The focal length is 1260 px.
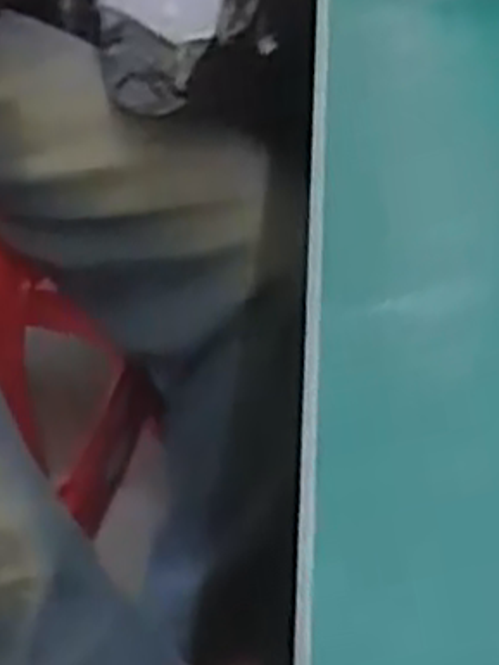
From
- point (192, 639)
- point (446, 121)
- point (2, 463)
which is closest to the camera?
point (446, 121)

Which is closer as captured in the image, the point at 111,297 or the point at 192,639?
the point at 111,297

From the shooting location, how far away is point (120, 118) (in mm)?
920

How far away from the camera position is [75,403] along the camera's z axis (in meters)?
1.35

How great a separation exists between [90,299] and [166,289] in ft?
0.20

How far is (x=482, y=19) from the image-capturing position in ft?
2.10

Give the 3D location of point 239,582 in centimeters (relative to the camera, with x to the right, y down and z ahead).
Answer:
(-0.9, 20.3, 102.5)

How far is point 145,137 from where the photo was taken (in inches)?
36.15

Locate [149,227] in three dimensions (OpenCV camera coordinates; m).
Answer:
(-0.075, -0.078, 0.932)

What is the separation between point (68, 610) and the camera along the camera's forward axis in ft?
3.04

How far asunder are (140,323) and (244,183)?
13.3cm

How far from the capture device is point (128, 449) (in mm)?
1192

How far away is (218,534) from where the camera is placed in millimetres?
1007

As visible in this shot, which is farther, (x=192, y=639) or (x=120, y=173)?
(x=192, y=639)

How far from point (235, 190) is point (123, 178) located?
8.3 cm

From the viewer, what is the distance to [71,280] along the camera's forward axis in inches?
37.22

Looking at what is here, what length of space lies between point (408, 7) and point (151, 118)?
0.30 metres

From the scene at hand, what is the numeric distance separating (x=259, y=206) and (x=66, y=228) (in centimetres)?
14.5

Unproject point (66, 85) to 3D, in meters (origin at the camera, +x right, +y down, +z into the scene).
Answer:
(-0.134, -0.181, 0.918)

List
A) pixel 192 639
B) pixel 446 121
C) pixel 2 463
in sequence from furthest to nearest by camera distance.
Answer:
pixel 192 639
pixel 2 463
pixel 446 121

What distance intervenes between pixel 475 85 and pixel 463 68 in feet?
0.05

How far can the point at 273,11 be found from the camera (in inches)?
33.34
